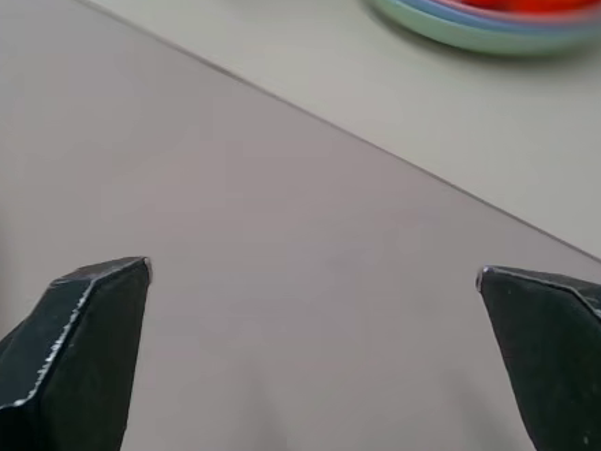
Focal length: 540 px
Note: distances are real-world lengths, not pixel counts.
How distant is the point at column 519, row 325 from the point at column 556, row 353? around 12 mm
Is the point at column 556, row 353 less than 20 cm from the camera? yep
